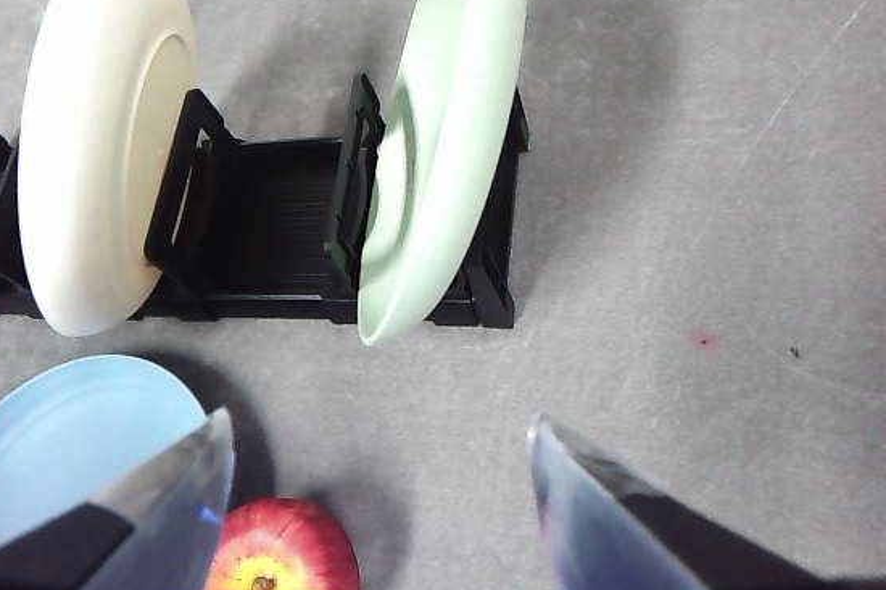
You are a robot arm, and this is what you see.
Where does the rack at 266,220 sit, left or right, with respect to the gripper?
left
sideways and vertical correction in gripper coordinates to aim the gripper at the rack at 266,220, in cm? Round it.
To center the rack at 266,220 on the tool axis, the gripper moves 7 cm left and 4 cm down.
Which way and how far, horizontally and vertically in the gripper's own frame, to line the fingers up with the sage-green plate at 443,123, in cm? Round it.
You'd move 2 cm right and 4 cm up.
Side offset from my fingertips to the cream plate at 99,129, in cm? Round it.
Best guess: 11 cm left.
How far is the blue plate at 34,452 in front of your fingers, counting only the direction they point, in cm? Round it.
About 26 cm.
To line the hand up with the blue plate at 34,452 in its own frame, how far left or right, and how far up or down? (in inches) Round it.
Move the gripper 8 in left and 7 in down.
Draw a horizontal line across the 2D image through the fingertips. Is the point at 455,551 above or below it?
The point at 455,551 appears below the fingertips in the 2D image.
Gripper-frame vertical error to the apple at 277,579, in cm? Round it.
For the arm to point straight at the apple at 277,579, its up/down shift in the tool frame is 14 cm down.
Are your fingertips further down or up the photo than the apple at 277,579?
The fingertips are further up in the photo.
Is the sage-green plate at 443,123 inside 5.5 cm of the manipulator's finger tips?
no
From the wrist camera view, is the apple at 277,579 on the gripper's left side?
yes
